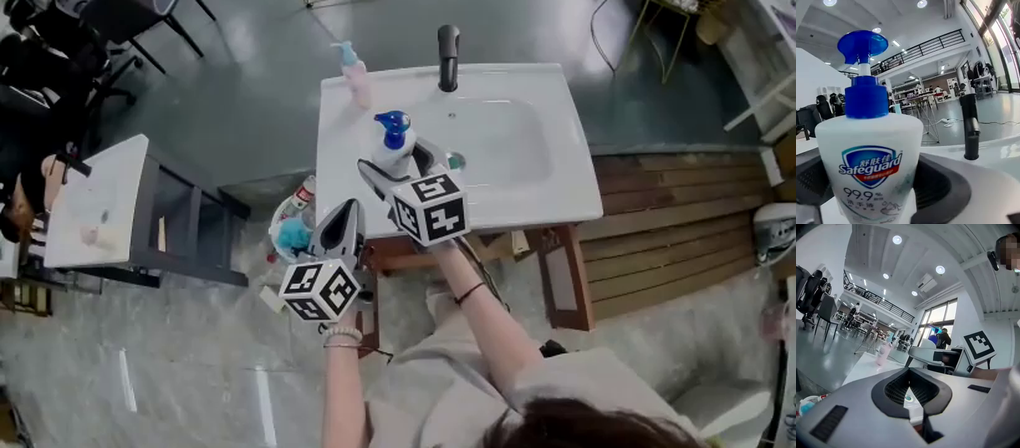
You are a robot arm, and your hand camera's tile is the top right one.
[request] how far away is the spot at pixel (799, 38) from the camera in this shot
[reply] 251 centimeters
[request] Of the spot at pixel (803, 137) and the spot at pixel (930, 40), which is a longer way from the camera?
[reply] the spot at pixel (930, 40)
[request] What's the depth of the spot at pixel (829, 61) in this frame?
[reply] 577 centimeters
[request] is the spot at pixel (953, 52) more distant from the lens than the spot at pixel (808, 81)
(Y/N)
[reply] Y
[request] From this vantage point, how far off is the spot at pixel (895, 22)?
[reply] 512 centimeters
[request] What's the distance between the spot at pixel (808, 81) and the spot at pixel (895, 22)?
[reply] 631 centimeters
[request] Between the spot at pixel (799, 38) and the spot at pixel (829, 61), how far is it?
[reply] 327 centimeters
